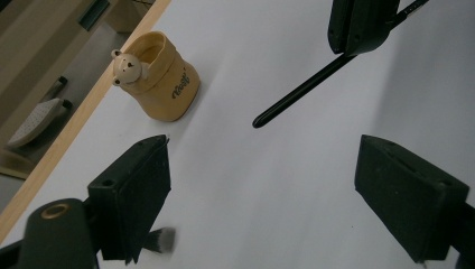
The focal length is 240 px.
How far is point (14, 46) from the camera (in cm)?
110.5
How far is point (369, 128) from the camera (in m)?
0.212
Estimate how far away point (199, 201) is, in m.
0.247
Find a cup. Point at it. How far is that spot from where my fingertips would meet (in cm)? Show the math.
Where the fingertips would meet: at (258, 150), depth: about 11.4 cm
Cup: at (159, 76), depth: about 26.4 cm
Ahead = object depth - fingertip depth = 26.4 - 11.4 = 15.0 cm
Right of the fingertips: about -9.5 cm
Down from the fingertips: about -7.0 cm
Total distance = sqrt(ahead^2 + right^2 + down^2) = sqrt(15.0^2 + (-9.5)^2 + (-7.0)^2) = 19.1 cm
